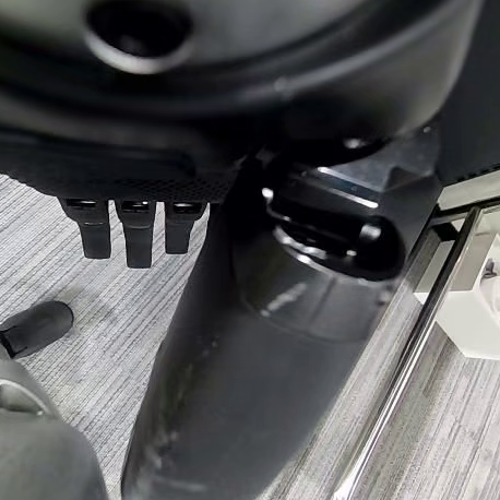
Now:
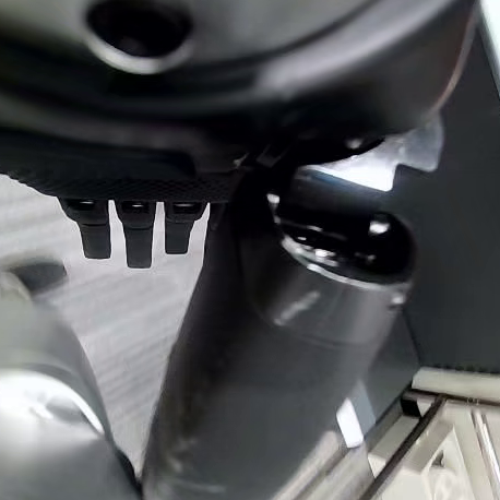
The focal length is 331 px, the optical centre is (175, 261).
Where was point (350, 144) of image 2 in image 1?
on the gripper
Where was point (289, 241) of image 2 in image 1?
moved
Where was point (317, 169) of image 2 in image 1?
moved
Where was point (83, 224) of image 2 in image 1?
on the gripper
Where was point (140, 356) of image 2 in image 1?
[145, 292]
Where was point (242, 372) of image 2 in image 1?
on the gripper
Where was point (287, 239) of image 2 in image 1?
moved
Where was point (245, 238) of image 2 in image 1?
on the gripper
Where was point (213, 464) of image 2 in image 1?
on the gripper
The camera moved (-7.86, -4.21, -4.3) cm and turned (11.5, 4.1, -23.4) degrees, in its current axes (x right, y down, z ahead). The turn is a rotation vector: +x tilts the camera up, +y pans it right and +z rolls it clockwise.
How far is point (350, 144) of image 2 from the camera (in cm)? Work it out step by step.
In image 1: it moves with the camera, so can't triangulate
Depth by eye ≈ 5.3 cm
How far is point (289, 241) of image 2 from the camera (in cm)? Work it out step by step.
In image 1: it moved, so can't triangulate
Depth by eye ≈ 5.5 cm
